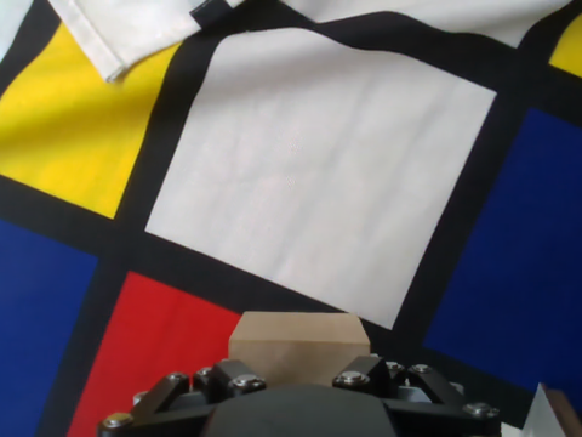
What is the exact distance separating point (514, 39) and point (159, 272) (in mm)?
255

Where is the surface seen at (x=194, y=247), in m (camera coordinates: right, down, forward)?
(-0.060, 0.018, 0.344)

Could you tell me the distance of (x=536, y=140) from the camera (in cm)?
32.3

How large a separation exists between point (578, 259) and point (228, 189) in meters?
0.218

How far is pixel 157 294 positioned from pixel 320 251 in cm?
10.6

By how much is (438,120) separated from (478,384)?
0.166 metres

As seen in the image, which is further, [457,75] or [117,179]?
[117,179]

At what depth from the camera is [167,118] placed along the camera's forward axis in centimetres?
33.2

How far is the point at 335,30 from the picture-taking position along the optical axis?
12.53 inches

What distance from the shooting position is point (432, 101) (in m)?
0.324

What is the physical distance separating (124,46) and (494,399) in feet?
1.020

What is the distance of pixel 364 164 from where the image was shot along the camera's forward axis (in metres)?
0.331

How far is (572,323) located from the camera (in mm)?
335

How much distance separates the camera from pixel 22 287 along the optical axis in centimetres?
35.2

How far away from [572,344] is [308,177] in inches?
7.61

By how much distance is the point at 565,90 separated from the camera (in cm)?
31.8

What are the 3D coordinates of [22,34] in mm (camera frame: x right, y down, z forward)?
(-159, -109, 331)

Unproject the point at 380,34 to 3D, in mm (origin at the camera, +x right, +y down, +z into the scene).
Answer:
(52, -107, 317)

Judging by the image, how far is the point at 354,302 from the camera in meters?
0.342

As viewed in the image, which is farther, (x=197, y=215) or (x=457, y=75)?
(x=197, y=215)
